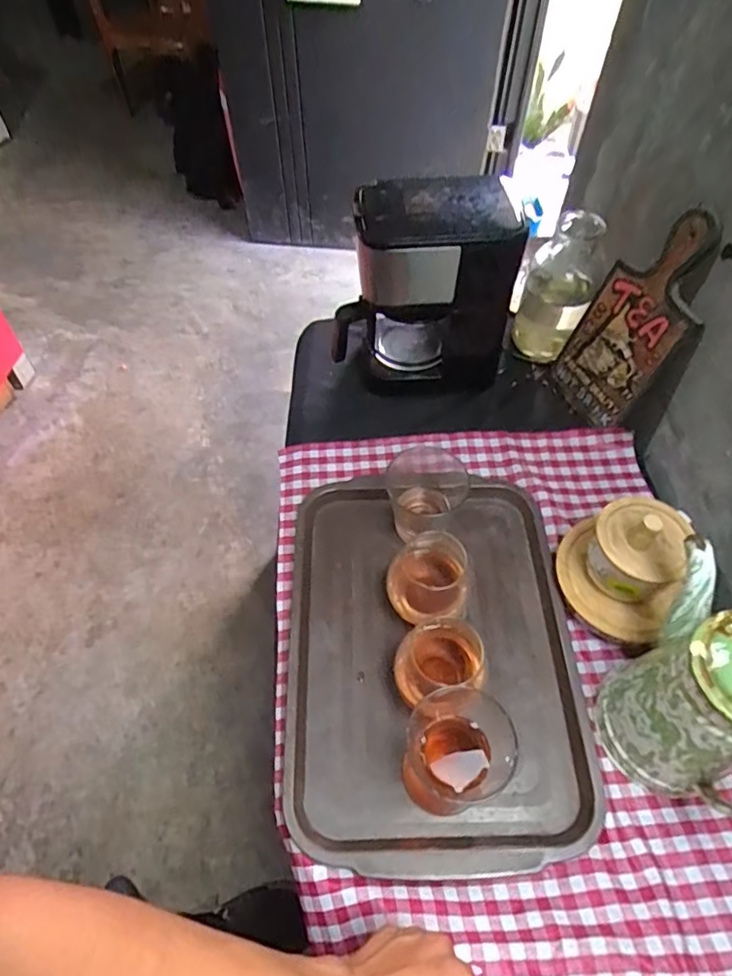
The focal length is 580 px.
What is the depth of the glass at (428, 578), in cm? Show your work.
Edge pixels: (427, 531), (427, 623)
Physical size ≈ 10.0 cm
Size in pixels = 623 − 531 = 92 px
Distance = focal length × physical size / size in pixels = 580 × 10.0 / 92 = 63.0 cm
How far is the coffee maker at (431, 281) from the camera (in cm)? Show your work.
Edge pixels: (444, 176), (444, 386)
Physical size ≈ 28.3 cm
Size in pixels = 386 − 176 = 210 px
Distance = focal length × physical size / size in pixels = 580 × 28.3 / 210 = 78.2 cm
